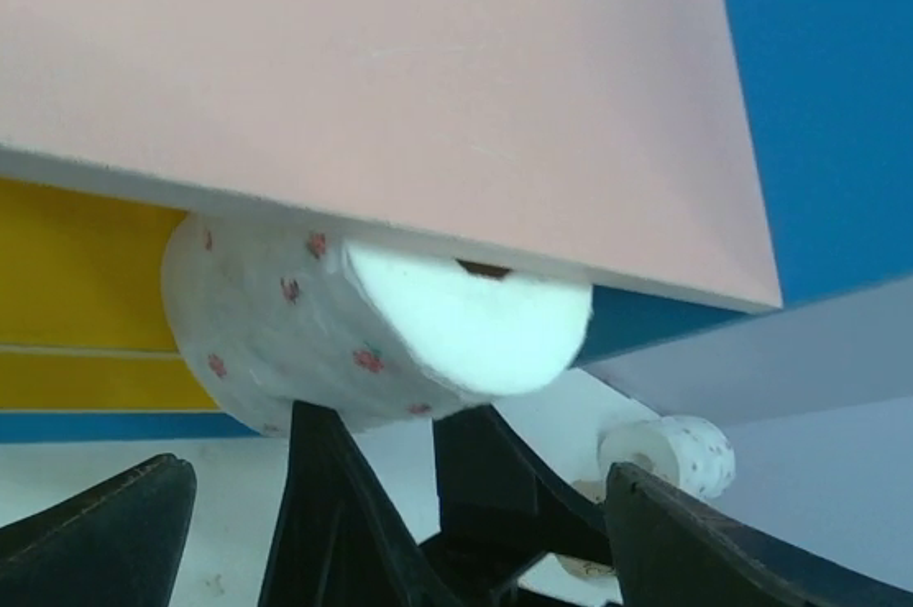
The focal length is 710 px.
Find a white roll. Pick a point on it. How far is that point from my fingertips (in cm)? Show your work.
Where the fingertips would meet: pixel (395, 473), depth ≈ 14.9 cm
White roll: pixel (344, 325), depth ≈ 19.3 cm
Forward = object depth - fingertip depth = 19.3 - 14.9 = 4.4 cm
Right of the fingertips ≈ -1.5 cm
Down from the fingertips ≈ -3.5 cm
Distance = √(forward² + right² + down²) = √(4.4² + (-1.5)² + (-3.5)²) = 5.8 cm
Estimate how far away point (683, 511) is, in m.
0.11
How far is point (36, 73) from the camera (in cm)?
12.4
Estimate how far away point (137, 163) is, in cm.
13.3
